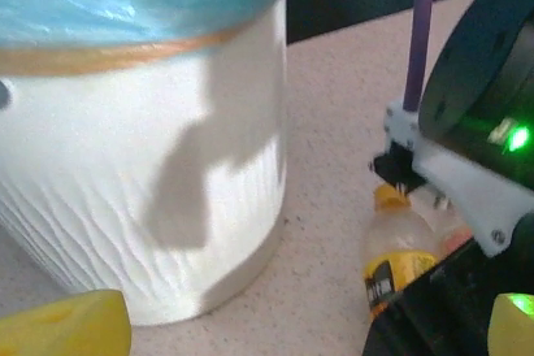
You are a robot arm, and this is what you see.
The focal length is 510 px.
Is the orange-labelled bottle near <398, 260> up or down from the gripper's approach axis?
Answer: down
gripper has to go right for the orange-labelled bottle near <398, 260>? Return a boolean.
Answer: True
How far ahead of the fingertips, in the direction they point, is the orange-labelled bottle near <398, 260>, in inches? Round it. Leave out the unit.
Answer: 9
